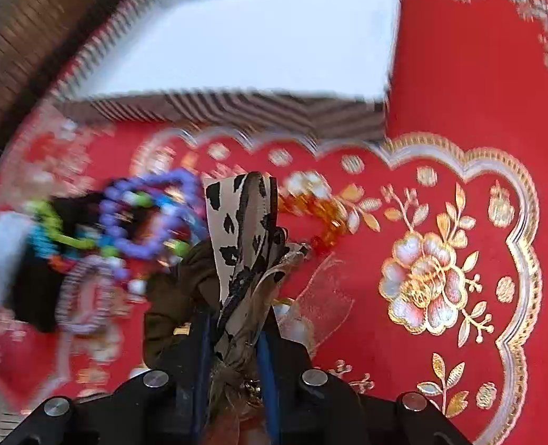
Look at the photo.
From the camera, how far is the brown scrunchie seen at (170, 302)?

Depth: 0.129 meters.

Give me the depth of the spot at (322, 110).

Somewhere near 0.173 meters.

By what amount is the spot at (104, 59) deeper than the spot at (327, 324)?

Estimated 0.170 meters.

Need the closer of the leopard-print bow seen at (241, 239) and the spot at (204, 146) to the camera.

The leopard-print bow seen at (241, 239) is closer to the camera.

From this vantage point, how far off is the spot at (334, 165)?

The spot at (334, 165) sits about 0.188 meters away.

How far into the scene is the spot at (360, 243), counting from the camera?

The camera is 0.164 meters from the spot at (360, 243).

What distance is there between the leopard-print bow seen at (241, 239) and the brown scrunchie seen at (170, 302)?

About 0.049 meters, straight-line.

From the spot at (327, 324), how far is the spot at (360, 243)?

~0.045 meters

